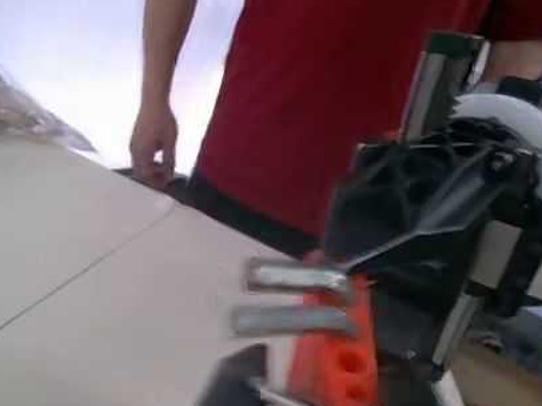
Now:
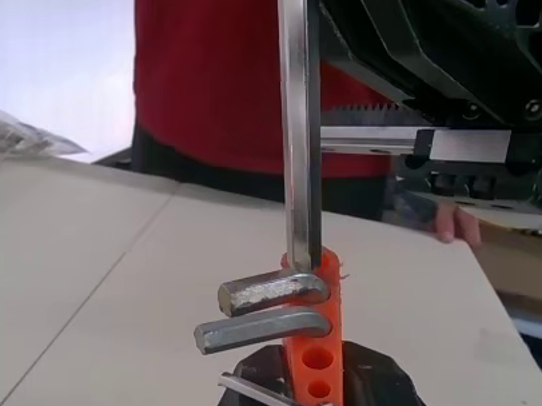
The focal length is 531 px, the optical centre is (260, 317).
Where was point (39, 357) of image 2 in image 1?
[12, 322]
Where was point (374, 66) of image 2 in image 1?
moved
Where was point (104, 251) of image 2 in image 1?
[97, 244]
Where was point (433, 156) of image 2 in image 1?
moved
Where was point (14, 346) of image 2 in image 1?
out of view
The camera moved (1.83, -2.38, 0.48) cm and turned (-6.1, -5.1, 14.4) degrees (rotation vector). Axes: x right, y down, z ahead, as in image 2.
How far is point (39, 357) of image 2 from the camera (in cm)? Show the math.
Same point in image 1: (12, 322)
Lens distortion: small
Without the rotation = (12, 322) rotated by (6.1, 5.1, -14.4) degrees = (69, 320)
Disparity in y = 320 − 357 = -37 px
Pixels from centre = 320 − 317 = 3 px
Depth = (focal length × move down − pixels from centre × move ahead) ÷ disparity = (531 × (-2.38) − 3 × 0.48) ÷ (-37) = (-1263.78 − 1.44) ÷ (-37) = -1265.22 ÷ (-37) = 34.2 cm
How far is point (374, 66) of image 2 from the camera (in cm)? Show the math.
Same point in image 1: it moved, so can't triangulate
Depth by eye ≈ 10.9 cm
